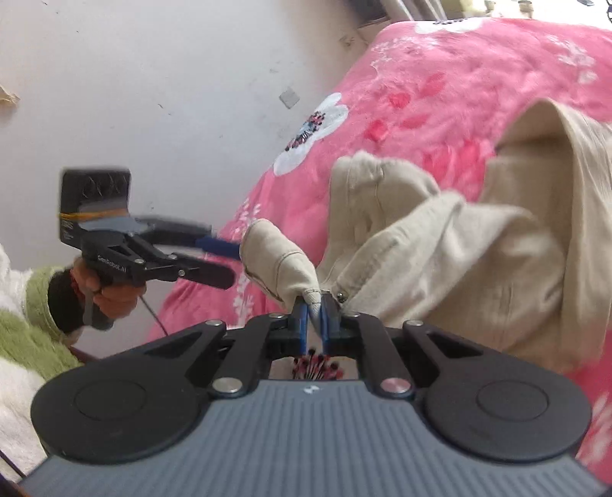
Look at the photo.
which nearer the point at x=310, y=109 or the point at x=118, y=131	The point at x=118, y=131
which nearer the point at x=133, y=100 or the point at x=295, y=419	The point at x=295, y=419
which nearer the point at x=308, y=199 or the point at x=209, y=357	The point at x=209, y=357
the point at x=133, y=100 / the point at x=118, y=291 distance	42.0in
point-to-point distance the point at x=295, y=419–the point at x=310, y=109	58.8in
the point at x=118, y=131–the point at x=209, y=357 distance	48.5in
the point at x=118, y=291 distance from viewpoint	9.0in
